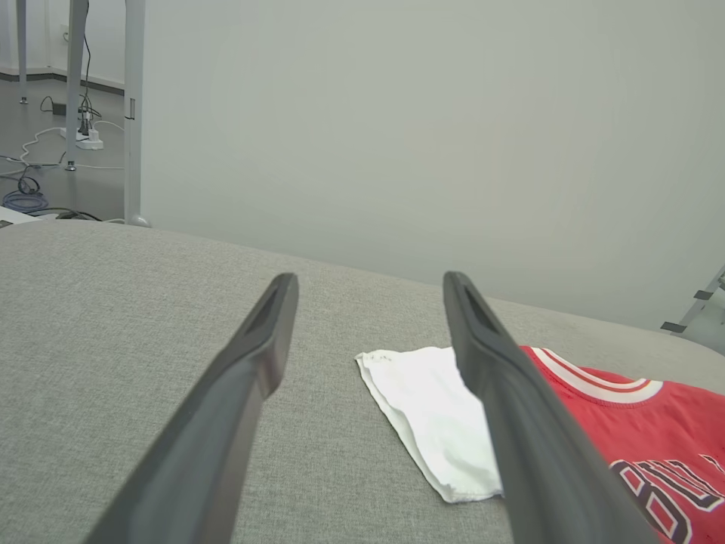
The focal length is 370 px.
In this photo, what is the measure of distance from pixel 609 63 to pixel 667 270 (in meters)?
0.448

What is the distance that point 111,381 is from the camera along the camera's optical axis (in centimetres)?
24.4

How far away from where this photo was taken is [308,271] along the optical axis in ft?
1.455

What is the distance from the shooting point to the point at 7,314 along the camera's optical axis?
0.270 meters

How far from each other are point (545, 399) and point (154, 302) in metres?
0.331

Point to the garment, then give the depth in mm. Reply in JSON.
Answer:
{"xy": [689, 438], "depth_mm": 322}

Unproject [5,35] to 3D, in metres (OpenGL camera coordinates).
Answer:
(-2.082, 1.377, -1.945)

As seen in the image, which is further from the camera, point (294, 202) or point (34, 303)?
point (294, 202)

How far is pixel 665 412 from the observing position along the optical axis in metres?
0.340

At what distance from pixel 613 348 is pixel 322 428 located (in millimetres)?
421

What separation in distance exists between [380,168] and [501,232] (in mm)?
265

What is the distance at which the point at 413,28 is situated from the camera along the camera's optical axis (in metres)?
0.542

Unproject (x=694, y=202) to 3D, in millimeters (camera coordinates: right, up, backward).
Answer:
(631, 131, -688)

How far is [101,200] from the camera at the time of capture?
3.941 ft

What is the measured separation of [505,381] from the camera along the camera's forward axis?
0.072 m

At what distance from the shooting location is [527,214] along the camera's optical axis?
0.694 meters

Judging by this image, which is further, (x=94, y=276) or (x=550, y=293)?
(x=550, y=293)
